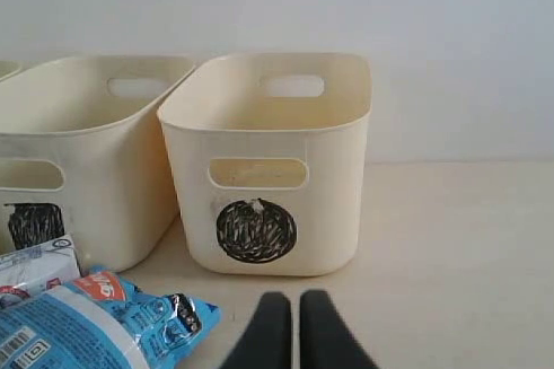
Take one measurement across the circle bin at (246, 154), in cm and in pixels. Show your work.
Actual size ≈ 15.7 cm
Edges: (170, 164), (363, 164)
Apparent size = 363 - 170 = 193 px
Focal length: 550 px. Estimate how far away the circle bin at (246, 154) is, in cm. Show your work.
Depth = focal length × actual size / apparent size = 550 × 15.7 / 193 = 44.7 cm
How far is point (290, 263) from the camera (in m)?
0.477
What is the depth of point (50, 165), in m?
0.476
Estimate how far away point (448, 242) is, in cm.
53.4
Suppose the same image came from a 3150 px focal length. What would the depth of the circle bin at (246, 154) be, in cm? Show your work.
Depth = focal length × actual size / apparent size = 3150 × 15.7 / 193 = 256.2 cm
